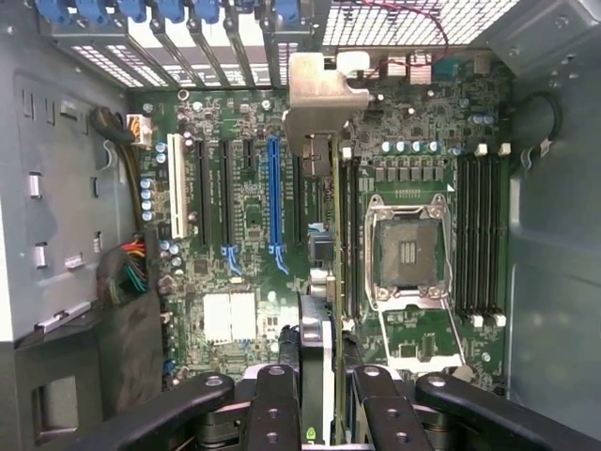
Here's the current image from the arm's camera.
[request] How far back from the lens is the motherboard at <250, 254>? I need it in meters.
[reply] 0.323 meters
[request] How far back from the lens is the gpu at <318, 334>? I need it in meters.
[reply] 0.135 meters
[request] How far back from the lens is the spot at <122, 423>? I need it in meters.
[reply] 0.080 meters
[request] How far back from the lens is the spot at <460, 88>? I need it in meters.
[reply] 0.316 meters
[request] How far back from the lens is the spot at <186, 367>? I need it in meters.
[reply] 0.330 meters
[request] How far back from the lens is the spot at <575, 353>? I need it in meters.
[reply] 0.252 meters
